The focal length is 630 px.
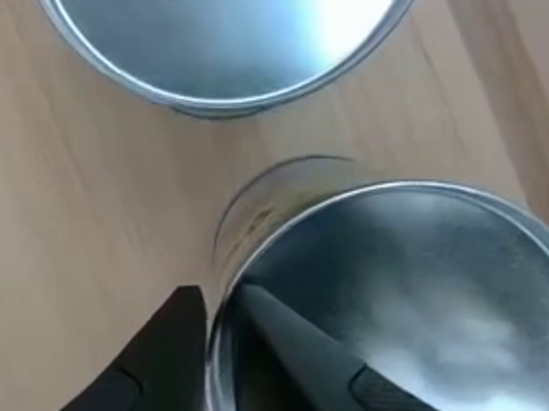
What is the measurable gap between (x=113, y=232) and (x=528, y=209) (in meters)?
0.157

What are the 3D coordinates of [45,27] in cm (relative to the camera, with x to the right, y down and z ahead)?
(-7.3, -5.7, 19.2)

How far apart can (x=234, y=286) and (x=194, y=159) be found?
10.1 cm

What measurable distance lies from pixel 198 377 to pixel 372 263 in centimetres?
4.2

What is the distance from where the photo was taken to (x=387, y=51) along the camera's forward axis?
246 millimetres

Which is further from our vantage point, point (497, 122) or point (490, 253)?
point (497, 122)

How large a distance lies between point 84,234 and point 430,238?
128 millimetres

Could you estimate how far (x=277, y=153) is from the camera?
0.204 m

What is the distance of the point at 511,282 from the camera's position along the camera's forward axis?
4.35 inches

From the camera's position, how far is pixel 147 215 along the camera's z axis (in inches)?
7.94

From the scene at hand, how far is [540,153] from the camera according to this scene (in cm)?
25.5

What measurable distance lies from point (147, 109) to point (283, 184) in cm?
4.9

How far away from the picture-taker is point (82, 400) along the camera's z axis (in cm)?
6.2

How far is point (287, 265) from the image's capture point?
0.347ft

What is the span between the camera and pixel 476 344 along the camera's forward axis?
0.359ft

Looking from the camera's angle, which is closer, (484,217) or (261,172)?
(484,217)

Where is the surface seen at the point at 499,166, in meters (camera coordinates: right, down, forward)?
(0.082, -0.014, 0.254)

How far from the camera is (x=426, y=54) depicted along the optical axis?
0.247 m

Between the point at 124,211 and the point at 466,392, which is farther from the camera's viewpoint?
the point at 124,211

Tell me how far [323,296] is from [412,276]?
0.015 metres

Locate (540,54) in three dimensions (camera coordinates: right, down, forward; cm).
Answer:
(9.5, -5.5, 25.0)

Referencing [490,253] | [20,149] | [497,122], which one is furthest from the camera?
[497,122]

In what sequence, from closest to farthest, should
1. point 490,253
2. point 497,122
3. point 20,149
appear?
point 490,253, point 20,149, point 497,122
